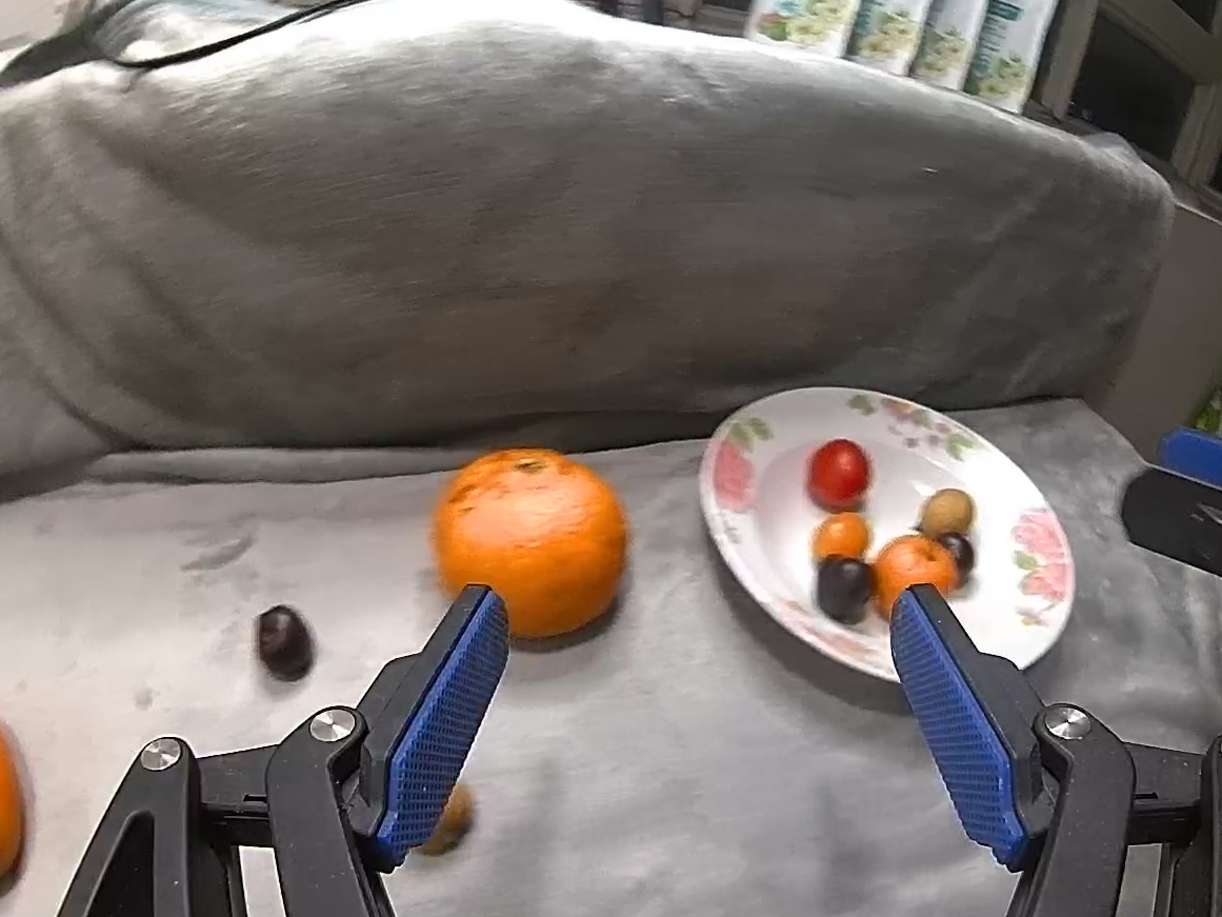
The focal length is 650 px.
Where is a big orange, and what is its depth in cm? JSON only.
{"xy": [532, 542], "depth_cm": 20.3}
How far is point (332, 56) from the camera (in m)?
0.173
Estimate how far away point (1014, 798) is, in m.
0.063
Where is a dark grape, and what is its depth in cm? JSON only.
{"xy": [284, 642], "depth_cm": 18.1}
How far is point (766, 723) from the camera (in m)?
0.216
